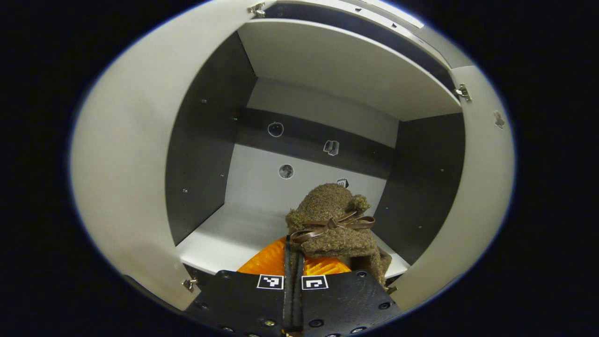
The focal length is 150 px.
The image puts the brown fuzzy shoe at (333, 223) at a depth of 11.1 cm.
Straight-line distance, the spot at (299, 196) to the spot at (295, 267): 31.1 cm.
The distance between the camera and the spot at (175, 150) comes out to 12.6 cm.
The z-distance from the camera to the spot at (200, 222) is 23.0 cm.
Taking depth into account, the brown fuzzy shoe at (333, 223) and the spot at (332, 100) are 34.4 cm apart.
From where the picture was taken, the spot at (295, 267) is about 8.1 cm away.
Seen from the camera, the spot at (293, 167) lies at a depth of 37.4 cm.
